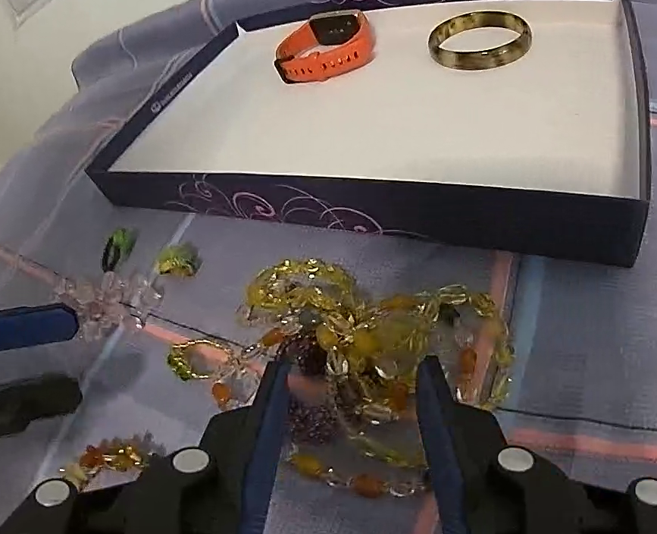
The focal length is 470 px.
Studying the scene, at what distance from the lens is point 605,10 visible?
20.7 centimetres

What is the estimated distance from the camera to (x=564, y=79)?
19.9 cm

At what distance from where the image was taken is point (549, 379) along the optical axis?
0.399 ft

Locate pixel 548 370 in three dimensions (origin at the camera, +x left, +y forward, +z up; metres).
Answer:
(-0.064, 0.123, -0.031)

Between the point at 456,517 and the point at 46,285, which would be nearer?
the point at 456,517

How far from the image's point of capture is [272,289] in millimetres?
178

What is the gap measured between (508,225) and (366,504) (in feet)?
0.317

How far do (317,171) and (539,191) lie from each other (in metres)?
0.120

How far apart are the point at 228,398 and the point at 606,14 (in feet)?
0.934

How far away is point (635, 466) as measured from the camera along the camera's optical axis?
96 mm

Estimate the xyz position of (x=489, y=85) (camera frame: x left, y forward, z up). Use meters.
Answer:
(-0.082, 0.215, 0.093)

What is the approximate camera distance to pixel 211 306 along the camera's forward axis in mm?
193

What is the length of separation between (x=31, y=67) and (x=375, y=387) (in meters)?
0.908

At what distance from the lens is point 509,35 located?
24.0cm

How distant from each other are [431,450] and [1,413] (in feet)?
0.467

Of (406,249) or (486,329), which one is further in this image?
(406,249)

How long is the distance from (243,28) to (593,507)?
0.392 m

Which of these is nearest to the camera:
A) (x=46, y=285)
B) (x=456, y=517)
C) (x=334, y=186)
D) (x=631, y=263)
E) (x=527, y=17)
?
(x=456, y=517)

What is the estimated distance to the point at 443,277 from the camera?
158 mm

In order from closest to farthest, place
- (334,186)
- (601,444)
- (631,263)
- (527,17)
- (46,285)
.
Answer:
(601,444)
(631,263)
(334,186)
(527,17)
(46,285)

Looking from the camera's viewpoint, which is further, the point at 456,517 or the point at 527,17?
the point at 527,17

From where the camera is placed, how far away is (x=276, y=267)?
18.6 cm

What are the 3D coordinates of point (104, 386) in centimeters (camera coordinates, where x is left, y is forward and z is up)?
(10.1, 18.8, -5.4)
